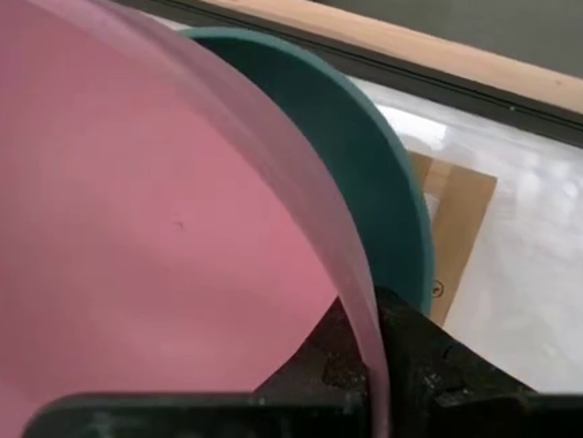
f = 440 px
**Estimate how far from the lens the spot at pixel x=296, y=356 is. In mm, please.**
The camera is 69 mm from the spot at pixel x=296, y=356.

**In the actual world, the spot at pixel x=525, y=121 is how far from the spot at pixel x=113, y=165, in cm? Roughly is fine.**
Around 30 cm, point to point.

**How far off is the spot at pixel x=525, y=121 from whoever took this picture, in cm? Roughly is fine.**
Around 31 cm.

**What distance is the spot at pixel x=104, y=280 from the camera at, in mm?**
Roughly 142 mm from the viewpoint.

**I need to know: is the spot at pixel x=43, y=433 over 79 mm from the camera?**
no

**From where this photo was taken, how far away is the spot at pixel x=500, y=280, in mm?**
I'd say 345 mm.

